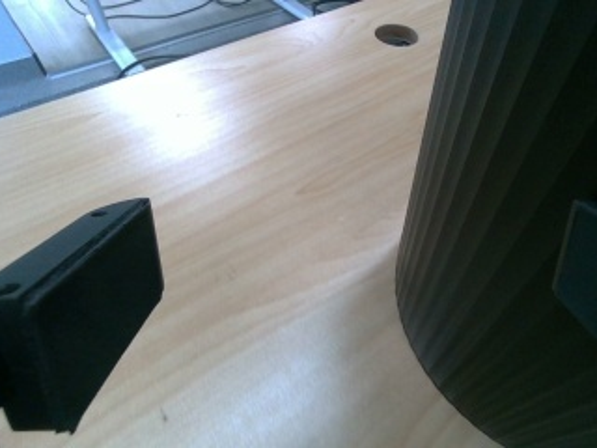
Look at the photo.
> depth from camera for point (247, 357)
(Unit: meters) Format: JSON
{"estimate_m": 0.223}
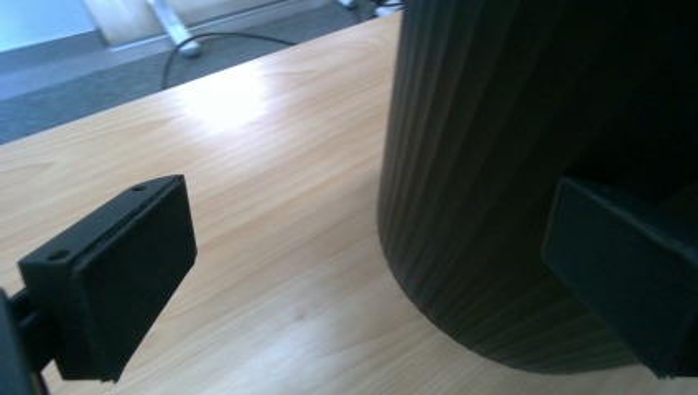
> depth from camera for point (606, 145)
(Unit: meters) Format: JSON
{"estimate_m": 0.082}
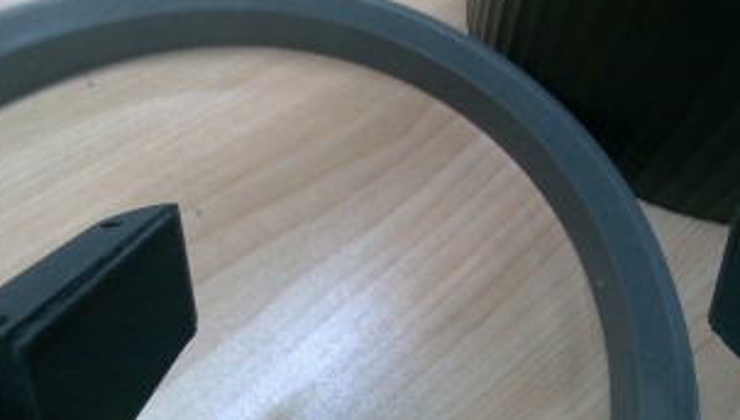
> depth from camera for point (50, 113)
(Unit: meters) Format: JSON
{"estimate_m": 0.193}
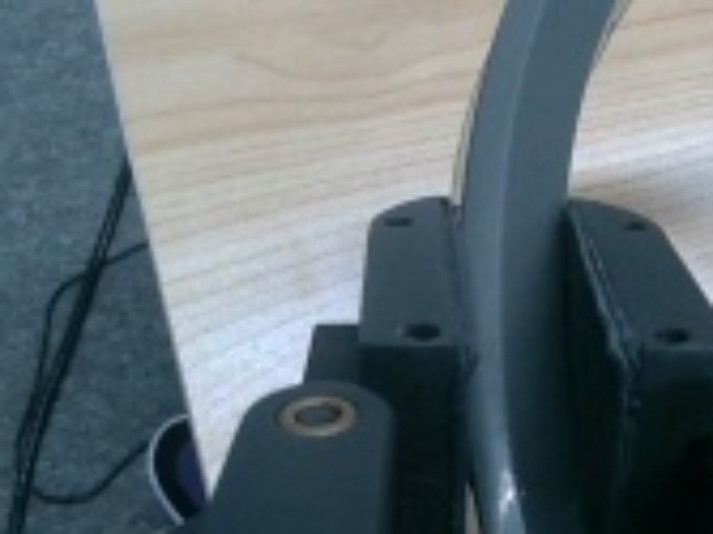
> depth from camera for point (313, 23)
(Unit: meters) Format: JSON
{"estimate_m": 0.255}
